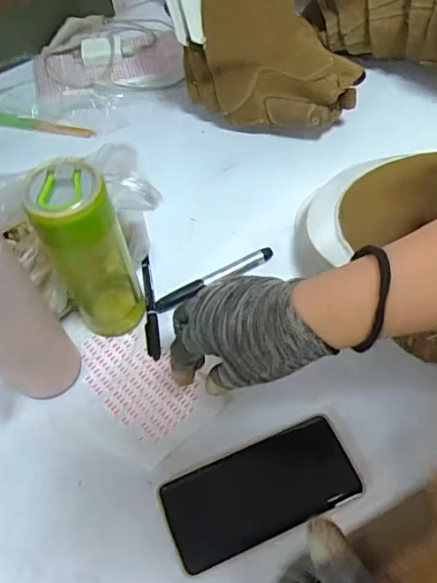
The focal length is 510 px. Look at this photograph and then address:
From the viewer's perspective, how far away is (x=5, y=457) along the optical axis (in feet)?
1.550

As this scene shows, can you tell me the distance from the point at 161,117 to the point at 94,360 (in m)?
0.377

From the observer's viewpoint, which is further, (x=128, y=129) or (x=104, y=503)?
(x=128, y=129)

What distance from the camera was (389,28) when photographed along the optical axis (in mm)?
684

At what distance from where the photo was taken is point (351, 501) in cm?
43.0

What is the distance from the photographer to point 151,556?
1.388 ft

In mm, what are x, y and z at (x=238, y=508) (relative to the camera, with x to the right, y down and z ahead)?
(17, 181, 430)

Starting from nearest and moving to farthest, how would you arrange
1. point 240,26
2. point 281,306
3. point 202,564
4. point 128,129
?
1. point 281,306
2. point 202,564
3. point 240,26
4. point 128,129

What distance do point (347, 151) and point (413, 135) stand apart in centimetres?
9.8

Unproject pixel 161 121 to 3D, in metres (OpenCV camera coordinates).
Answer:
(-0.079, -0.237, 0.713)

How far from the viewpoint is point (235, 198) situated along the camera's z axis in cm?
63.2

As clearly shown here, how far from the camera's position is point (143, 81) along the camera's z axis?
2.489 ft

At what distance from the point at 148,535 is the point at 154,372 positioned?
14.4 cm

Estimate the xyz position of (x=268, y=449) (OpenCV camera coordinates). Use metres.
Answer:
(0.044, 0.138, 0.451)

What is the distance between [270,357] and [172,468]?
16.1cm

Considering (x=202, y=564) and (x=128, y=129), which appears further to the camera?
(x=128, y=129)

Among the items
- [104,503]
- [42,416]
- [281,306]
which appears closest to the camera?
[281,306]

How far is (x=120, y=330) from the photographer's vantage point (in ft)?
1.725

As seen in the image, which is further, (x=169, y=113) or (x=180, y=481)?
(x=169, y=113)

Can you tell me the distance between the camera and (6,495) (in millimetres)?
454

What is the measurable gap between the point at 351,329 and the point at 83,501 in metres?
0.278

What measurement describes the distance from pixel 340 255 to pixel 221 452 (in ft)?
0.690

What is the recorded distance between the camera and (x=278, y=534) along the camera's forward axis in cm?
41.7
